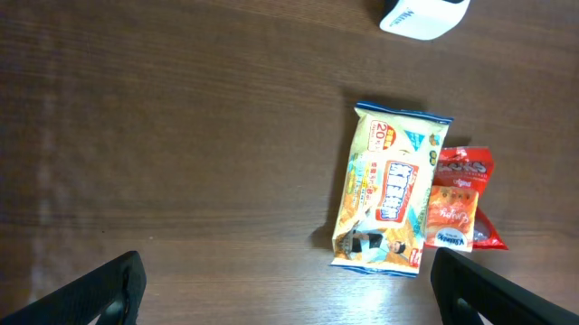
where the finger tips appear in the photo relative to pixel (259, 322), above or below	above
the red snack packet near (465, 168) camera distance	412 millimetres
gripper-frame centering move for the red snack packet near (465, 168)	247 millimetres right, 116 millimetres down
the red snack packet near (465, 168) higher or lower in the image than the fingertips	higher
